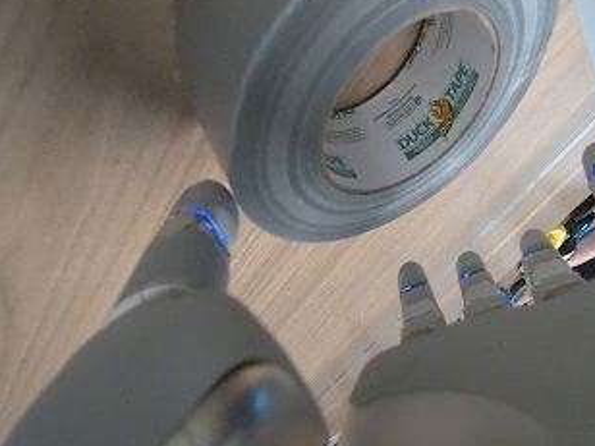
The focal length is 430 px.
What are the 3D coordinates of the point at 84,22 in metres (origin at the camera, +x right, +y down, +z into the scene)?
(-0.057, -0.052, 0.135)

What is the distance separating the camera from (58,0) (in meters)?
0.129

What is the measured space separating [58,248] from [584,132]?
408 millimetres

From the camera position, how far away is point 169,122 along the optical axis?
170 mm

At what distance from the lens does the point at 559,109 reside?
0.988 feet

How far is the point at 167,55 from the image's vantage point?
0.497 ft

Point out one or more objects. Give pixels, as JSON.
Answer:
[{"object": "tape", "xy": [368, 53]}]

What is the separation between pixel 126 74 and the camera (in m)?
0.151

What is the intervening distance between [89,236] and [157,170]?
0.124ft

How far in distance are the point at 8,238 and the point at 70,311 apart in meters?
0.055

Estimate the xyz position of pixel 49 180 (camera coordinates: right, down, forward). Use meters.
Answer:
(-0.081, -0.014, 0.170)

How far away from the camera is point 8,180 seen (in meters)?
0.165

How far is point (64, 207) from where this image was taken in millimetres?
181

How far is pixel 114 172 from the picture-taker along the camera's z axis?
0.583 ft
